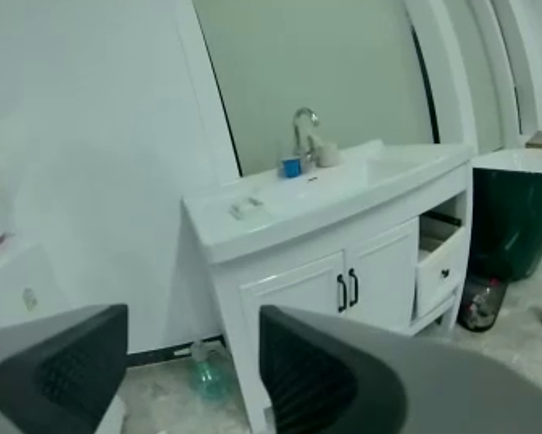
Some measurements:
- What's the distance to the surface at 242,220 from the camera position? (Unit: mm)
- 663 mm
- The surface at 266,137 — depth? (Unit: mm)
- 1168 mm
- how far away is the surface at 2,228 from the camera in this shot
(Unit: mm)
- 427 mm
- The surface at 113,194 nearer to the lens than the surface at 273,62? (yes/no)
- yes
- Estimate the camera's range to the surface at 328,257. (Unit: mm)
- 653 mm
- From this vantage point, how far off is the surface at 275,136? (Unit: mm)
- 1183 mm
